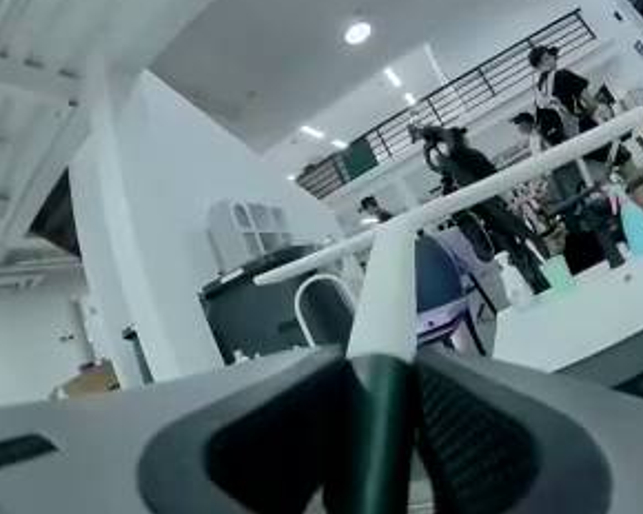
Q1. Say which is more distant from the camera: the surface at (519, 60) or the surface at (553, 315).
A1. The surface at (519, 60), it's more distant.

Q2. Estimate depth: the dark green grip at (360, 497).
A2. Somewhere near 91 millimetres.

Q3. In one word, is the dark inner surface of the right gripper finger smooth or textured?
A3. Textured

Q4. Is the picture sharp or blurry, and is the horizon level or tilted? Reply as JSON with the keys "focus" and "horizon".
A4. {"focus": "blurry", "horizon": "tilted"}

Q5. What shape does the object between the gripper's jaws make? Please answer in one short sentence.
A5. It is shaped like a letter T.

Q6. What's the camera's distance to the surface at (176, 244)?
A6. Looks like 1582 millimetres.

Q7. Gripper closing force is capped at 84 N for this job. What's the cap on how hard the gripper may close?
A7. 84 N

